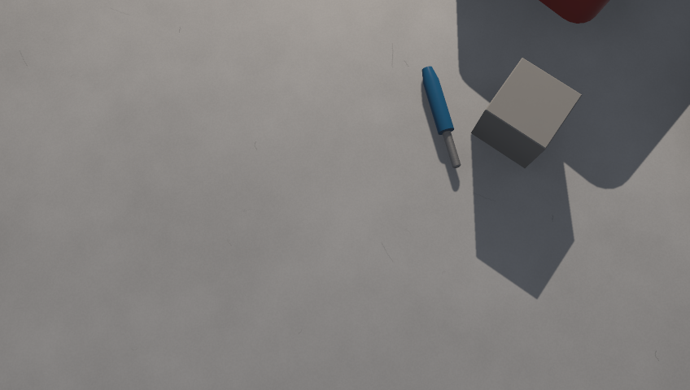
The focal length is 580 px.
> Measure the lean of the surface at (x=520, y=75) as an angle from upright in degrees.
about 90 degrees
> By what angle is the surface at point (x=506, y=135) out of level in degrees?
about 90 degrees
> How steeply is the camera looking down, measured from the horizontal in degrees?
about 77 degrees
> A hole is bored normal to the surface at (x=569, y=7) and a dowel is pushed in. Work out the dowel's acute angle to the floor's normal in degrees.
about 90 degrees
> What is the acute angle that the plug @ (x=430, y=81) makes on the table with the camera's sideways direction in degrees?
about 76 degrees
